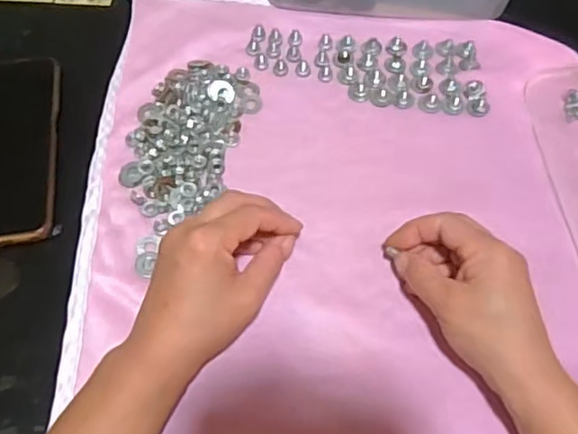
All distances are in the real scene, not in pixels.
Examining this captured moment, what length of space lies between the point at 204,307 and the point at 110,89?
220 millimetres

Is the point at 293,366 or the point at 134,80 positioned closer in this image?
the point at 293,366

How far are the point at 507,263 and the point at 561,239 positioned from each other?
10.0 centimetres

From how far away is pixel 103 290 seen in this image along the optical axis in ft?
1.34

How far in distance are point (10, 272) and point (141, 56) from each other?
19.7 cm

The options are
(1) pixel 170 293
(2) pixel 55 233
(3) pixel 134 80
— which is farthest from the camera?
(3) pixel 134 80

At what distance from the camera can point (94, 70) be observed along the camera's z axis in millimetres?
494

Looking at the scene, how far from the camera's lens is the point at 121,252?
16.60 inches

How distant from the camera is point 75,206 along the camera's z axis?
1.432 feet

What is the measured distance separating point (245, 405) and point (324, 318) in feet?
0.24

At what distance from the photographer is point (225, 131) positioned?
1.539ft

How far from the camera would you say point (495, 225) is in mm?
444

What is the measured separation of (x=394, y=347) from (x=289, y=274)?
83 millimetres

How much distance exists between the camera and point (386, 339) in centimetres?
40.0

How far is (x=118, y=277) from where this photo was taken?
1.356 ft

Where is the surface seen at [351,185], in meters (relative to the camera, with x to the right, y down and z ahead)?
(0.047, -0.025, 0.458)

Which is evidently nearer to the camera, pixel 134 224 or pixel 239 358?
pixel 239 358

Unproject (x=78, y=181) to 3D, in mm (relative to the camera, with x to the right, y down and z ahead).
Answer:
(-152, -27, 445)

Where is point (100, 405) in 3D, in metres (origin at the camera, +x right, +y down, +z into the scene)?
(-0.101, 0.100, 0.343)

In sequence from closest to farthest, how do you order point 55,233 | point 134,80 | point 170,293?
point 170,293
point 55,233
point 134,80

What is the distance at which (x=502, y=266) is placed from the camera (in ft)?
1.18

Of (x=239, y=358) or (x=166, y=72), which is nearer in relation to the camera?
(x=239, y=358)

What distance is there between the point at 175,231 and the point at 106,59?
0.21 m
